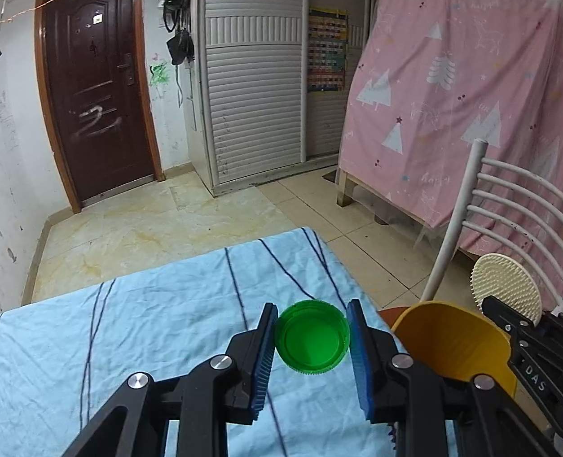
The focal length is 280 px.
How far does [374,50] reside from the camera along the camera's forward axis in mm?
1213

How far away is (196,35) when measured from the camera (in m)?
1.272

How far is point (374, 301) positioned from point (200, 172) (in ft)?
5.240

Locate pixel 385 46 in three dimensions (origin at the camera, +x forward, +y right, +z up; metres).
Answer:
(1.148, 0.517, 0.973)

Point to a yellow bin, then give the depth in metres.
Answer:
(453, 346), 0.381 metres

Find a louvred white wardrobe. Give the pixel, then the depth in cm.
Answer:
(256,85), 164.5 cm

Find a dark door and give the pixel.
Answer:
(94, 85)

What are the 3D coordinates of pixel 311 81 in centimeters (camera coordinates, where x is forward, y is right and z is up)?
(185.1, 20.1, 110.7)

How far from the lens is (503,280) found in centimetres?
16.2

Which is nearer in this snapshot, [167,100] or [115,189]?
[167,100]

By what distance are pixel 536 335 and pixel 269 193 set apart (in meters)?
1.878

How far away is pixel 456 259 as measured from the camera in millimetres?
1284

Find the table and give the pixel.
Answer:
[130, 341]

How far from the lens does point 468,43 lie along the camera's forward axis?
31.45 inches

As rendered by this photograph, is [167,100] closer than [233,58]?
No

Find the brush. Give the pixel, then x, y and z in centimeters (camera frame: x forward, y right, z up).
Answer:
[507, 292], at (15.8, 17.6, -4.8)

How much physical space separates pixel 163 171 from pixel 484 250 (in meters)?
2.369

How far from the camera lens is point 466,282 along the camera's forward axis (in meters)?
1.149

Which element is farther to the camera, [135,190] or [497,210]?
[135,190]

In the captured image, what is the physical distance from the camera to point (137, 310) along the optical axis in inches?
9.69

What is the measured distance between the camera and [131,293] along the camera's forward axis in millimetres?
262

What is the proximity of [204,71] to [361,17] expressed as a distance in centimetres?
135.1

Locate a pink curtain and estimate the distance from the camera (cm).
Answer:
[512, 94], 71.4 cm
